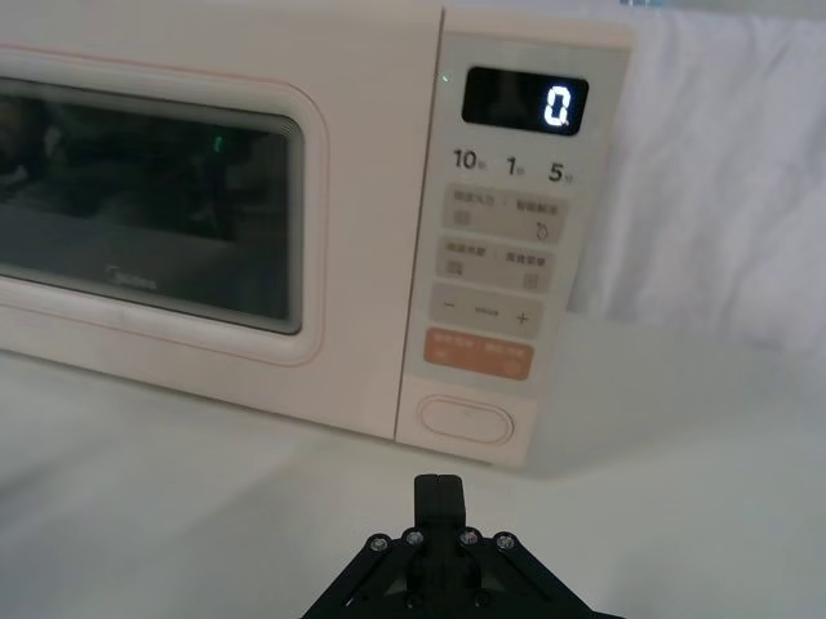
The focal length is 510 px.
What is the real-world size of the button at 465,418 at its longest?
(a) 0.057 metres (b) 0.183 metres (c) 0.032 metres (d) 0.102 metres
(a)
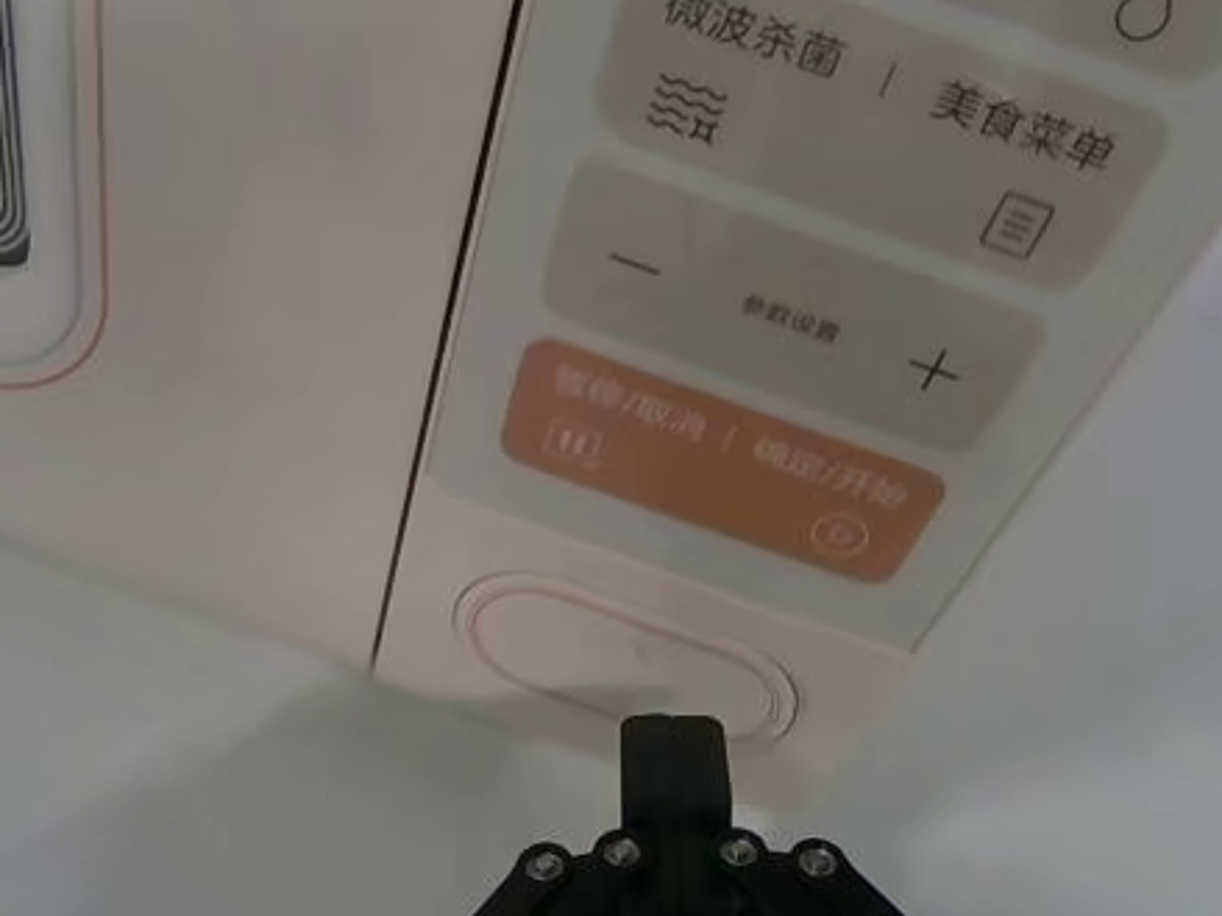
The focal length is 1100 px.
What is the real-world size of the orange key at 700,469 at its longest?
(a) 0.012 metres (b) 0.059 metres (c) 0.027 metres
(b)
